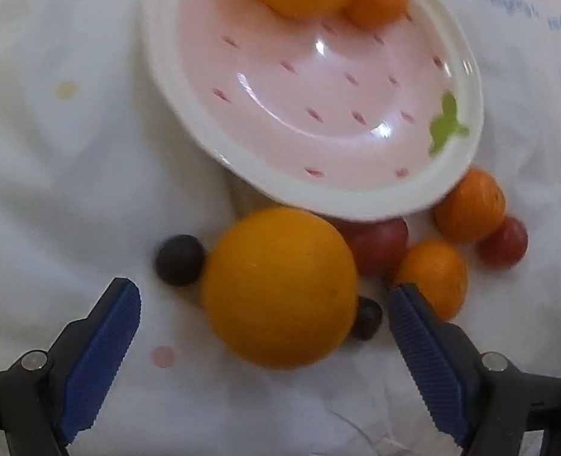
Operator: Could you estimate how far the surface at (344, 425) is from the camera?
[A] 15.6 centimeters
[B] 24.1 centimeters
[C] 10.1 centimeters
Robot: A
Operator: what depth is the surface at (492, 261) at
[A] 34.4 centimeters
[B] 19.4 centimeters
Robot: B
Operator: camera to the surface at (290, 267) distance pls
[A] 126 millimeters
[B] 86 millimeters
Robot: A
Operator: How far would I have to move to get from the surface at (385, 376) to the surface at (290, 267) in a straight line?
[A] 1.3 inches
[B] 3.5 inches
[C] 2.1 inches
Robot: B
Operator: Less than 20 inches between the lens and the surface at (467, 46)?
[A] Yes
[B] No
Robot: A
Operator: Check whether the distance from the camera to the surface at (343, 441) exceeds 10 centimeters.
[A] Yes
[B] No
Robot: A
